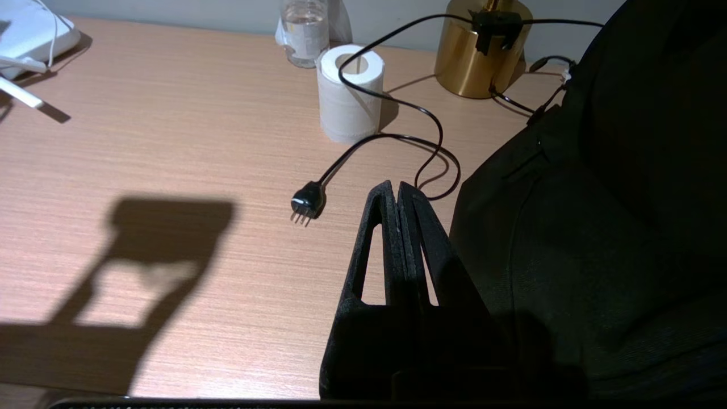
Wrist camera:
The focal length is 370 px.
[request] Straight-line distance, the spot at (165, 76) to the spot at (404, 44)? (in centimetres) Number only.
[reply] 38.8
[request] Distance from camera: which is greater, the spot at (404, 44) or the spot at (689, 136)?
[reply] spot at (404, 44)
[request] camera to the spot at (165, 76) distance pls
(in centimetres) Number only.
[reply] 56.5
[request] Along the viewing direction, how far away is the spot at (45, 272)? (in centimetres) Number only.
[reply] 38.2
[request] What's the distance to the spot at (685, 106) from the camera position? (in centimetres) Number only.
[reply] 19.5
[request] how far between the spot at (211, 169) and the spot at (45, 272)
(in centimetres) Number only.
[reply] 20.2
[request] Any idea how far the spot at (689, 136) is from the spot at (685, 106)? (in centimetres) Number only.
[reply] 1.8
